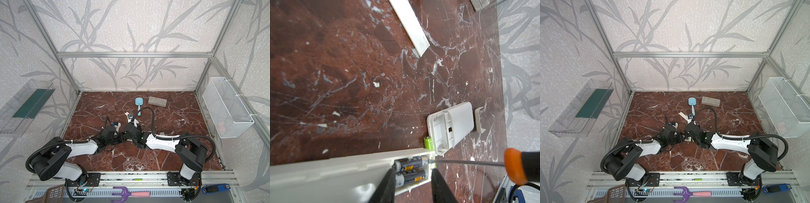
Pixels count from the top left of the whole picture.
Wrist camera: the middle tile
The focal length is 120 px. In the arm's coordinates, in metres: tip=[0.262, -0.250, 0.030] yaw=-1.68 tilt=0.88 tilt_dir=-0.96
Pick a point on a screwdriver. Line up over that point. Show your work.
Screwdriver: at (514, 167)
Where the gripper would land: (401, 171)
Error right in the picture ≈ 0.022 m
Error up in the picture ≈ 0.017 m
Picture right, in the arm's axes = (cos(yaw), sin(yaw)) = (cos(-1.68), sin(-1.68)) = (-0.109, -0.994)
Picture up, in the arm's axes = (-sin(yaw), cos(yaw)) = (0.994, -0.109)
Move = error right × picture right + error up × picture up = 0.022 × (-0.109, -0.994) + 0.017 × (0.994, -0.109) = (0.014, -0.024) m
Goal = tip + move = (0.262, -0.250) + (0.014, -0.024) = (0.276, -0.274) m
Distance to move = √(0.014² + (-0.024)²) = 0.028 m
Lined up before moving (within 0.02 m)? 0.028 ≥ 0.02, so no
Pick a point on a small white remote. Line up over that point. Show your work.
Small white remote: at (455, 124)
Where the gripper would land: (401, 171)
Error right in the picture ≈ 0.106 m
Error up in the picture ≈ 0.031 m
Picture right, in the arm's axes = (cos(yaw), sin(yaw)) = (cos(-1.68), sin(-1.68)) = (-0.109, -0.994)
Picture up, in the arm's axes = (-sin(yaw), cos(yaw)) = (0.994, -0.109)
Move = error right × picture right + error up × picture up = 0.106 × (-0.109, -0.994) + 0.031 × (0.994, -0.109) = (0.019, -0.109) m
Goal = tip + move = (0.262, -0.250) + (0.019, -0.109) = (0.281, -0.359) m
Distance to move = √(0.019² + (-0.109)²) = 0.111 m
Lined up before moving (within 0.02 m)? 0.111 ≥ 0.02, so no
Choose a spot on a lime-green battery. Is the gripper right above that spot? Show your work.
Lime-green battery: at (428, 144)
Where the gripper would land: (401, 171)
Error right in the picture ≈ 0.056 m
Error up in the picture ≈ 0.010 m
Picture right, in the arm's axes = (cos(yaw), sin(yaw)) = (cos(-1.68), sin(-1.68)) = (-0.109, -0.994)
Picture up, in the arm's axes = (-sin(yaw), cos(yaw)) = (0.994, -0.109)
Move = error right × picture right + error up × picture up = 0.056 × (-0.109, -0.994) + 0.010 × (0.994, -0.109) = (0.004, -0.057) m
Goal = tip + move = (0.262, -0.250) + (0.004, -0.057) = (0.266, -0.307) m
Distance to move = √(0.004² + (-0.057)²) = 0.057 m
Lined up (within 0.02 m)? 0.057 ≥ 0.02, so no
